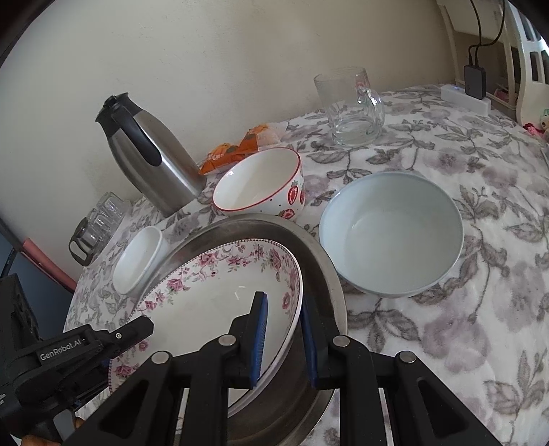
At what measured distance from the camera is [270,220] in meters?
0.193

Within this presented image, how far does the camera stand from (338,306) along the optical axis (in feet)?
0.374

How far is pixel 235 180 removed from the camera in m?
0.292

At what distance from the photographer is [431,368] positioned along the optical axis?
10.3 centimetres

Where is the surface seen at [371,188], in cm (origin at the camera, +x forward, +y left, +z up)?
(18.4, -8.7, 3.3)

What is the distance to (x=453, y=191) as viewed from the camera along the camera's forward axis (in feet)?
0.609

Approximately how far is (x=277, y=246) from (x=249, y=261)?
0.040 metres

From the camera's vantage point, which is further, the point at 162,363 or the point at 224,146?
the point at 224,146

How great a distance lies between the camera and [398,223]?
0.172 metres

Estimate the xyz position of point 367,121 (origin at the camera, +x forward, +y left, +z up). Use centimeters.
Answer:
(28.0, -13.5, 15.2)

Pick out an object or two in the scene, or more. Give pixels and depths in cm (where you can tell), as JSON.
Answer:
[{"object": "steel thermos", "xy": [151, 153], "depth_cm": 29.4}, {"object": "strawberry bowl", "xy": [261, 183], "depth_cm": 30.7}, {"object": "glass mug", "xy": [350, 107]}, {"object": "pale blue bowl", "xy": [391, 234], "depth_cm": 17.2}]

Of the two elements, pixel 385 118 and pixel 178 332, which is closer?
pixel 178 332

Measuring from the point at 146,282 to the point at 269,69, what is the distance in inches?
19.62

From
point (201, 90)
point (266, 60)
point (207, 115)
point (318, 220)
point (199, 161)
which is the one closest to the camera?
point (318, 220)

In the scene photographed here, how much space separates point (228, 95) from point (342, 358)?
0.558 m

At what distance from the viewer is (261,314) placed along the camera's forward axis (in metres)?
0.097

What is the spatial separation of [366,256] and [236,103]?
0.482m

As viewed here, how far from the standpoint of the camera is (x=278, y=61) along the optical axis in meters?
0.414
